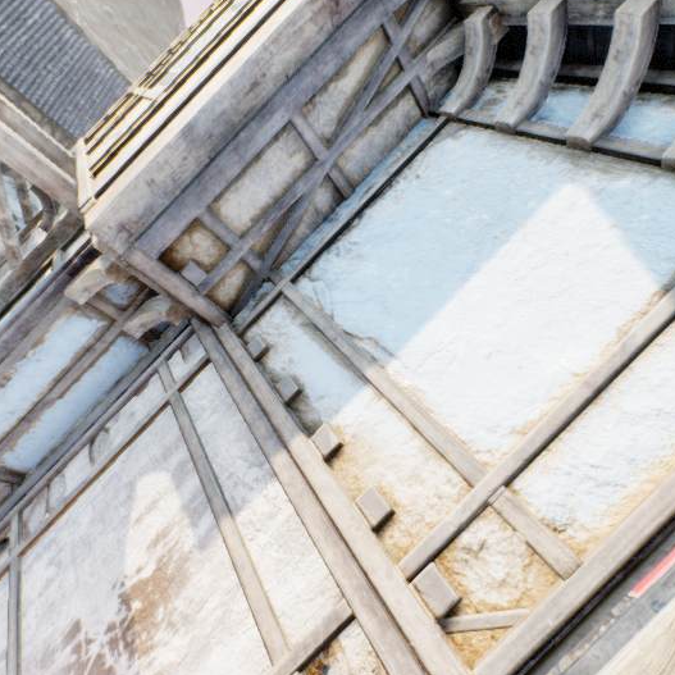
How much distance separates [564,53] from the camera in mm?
2655

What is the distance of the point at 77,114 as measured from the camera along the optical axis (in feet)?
48.3

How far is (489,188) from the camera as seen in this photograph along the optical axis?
2.58 meters

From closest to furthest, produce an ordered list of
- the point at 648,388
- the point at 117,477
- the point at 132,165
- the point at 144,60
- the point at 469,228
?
the point at 648,388
the point at 469,228
the point at 132,165
the point at 117,477
the point at 144,60

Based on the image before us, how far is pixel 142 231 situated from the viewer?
2.66 metres

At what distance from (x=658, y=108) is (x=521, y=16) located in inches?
40.9

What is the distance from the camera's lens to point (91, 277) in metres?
2.98

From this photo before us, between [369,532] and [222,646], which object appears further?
[222,646]

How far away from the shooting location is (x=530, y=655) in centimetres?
148

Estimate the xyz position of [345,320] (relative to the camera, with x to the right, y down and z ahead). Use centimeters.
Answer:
(4, -11, 266)

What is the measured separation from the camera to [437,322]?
2317 millimetres

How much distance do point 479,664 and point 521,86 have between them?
3069mm

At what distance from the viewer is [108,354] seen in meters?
3.51

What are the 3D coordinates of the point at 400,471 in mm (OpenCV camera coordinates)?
(301, 654, 2023)

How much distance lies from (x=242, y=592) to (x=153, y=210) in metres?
2.33

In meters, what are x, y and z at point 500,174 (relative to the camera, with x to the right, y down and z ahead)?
(1.01, -1.02, 2.60)

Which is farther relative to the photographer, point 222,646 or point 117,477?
point 117,477

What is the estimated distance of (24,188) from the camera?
441 cm

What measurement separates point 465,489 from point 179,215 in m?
2.33

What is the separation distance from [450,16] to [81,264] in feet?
10.8

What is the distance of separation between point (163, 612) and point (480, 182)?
126 inches

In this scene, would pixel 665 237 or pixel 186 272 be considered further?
pixel 186 272

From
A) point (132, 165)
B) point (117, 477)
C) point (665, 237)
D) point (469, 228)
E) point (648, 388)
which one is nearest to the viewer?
point (648, 388)
